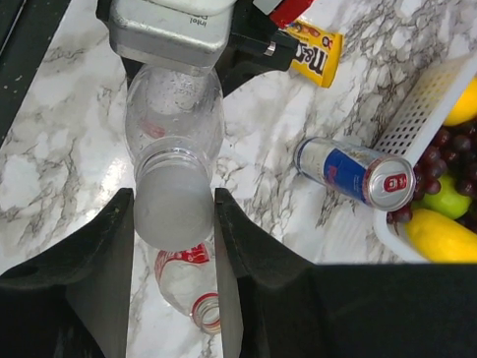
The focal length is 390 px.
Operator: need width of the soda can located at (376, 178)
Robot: 1.9 inches
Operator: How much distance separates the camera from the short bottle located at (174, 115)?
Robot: 6.5 inches
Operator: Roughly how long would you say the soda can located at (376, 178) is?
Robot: 5.2 inches
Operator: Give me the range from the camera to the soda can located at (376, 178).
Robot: 13.5 inches
